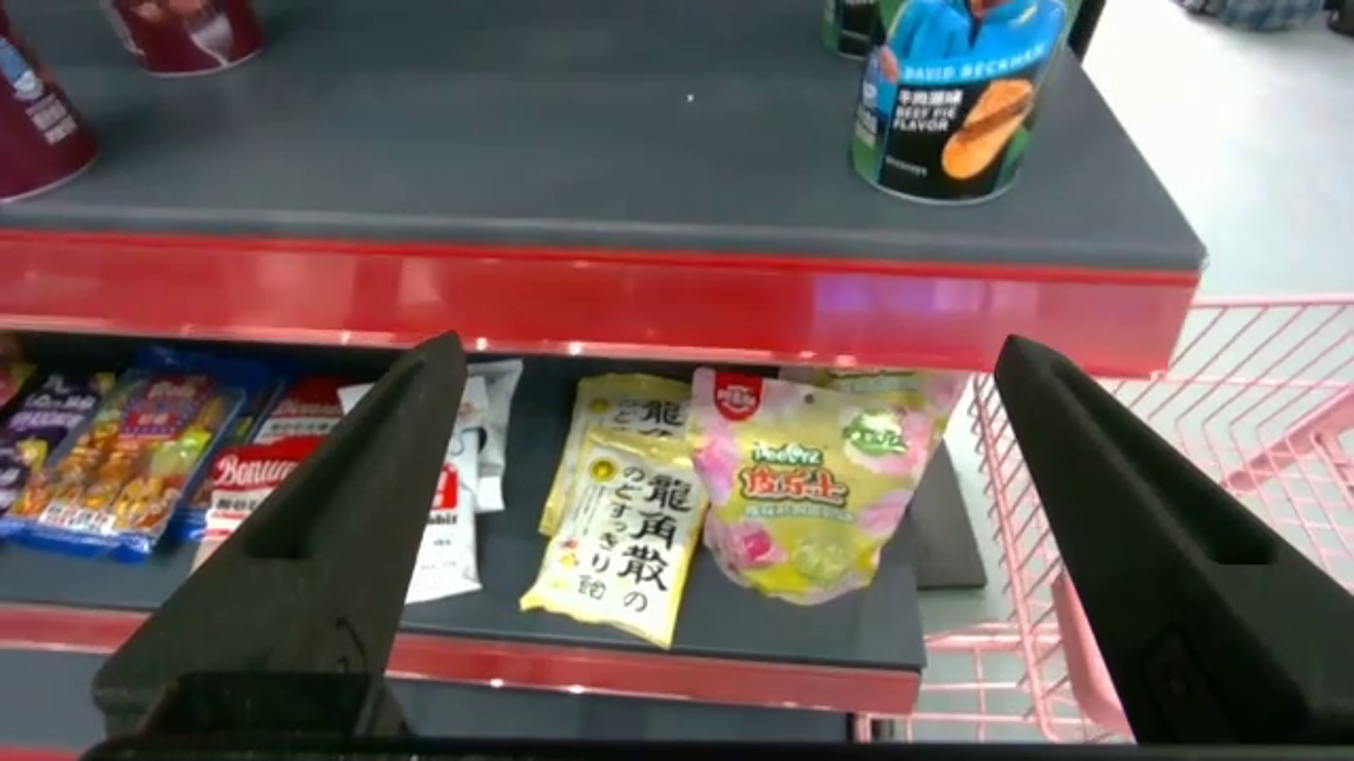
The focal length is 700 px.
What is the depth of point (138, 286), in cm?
27.3
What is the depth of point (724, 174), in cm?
27.8
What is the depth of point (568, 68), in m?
0.357
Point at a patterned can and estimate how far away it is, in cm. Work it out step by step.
Location: (955, 96)
Endpoints: (873, 59), (1028, 115)
Size in the image = sqrt((1028 - 873)^2 + (115 - 59)^2) = 165 px
True size ≈ 5.6 cm
Depth = focal length * true size / size in the image = 700 * 5.6 / 165 = 23.8 cm
